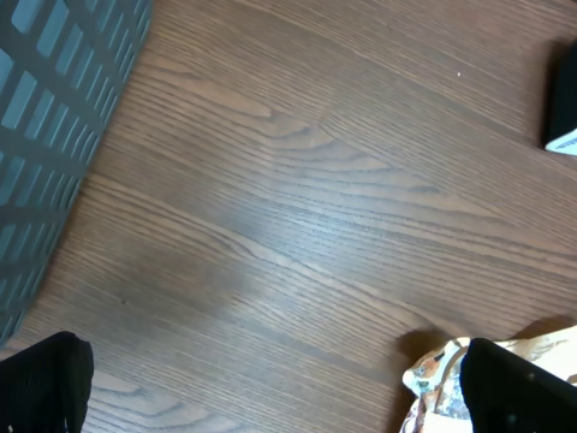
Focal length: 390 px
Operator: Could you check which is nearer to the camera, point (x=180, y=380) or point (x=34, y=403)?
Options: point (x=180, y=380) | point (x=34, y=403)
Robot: point (x=34, y=403)
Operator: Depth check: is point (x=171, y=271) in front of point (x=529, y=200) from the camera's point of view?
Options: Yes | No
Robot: Yes
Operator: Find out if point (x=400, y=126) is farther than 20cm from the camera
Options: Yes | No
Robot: Yes
